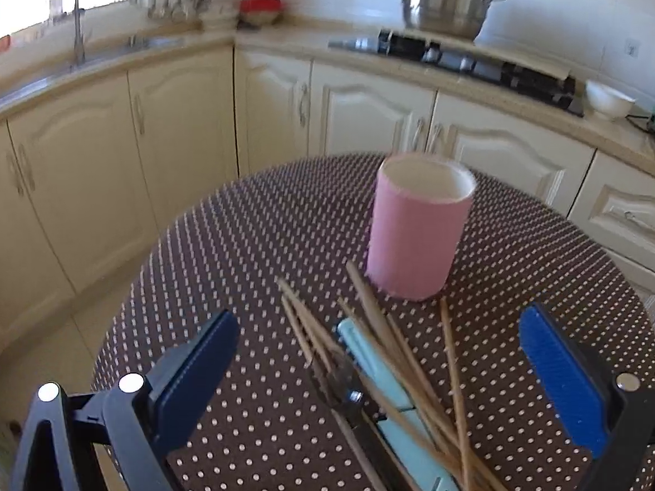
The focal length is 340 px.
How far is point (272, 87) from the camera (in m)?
1.120
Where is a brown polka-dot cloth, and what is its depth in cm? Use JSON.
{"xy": [268, 467], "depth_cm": 17.3}
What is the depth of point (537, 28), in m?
1.069
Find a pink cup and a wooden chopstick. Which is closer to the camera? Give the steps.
Pink cup: at (407, 198), depth ≈ 27.4 cm
Wooden chopstick: at (445, 308), depth ≈ 31.1 cm
Depths: 27.4 < 31.1
Closer: pink cup
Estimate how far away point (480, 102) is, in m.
0.776
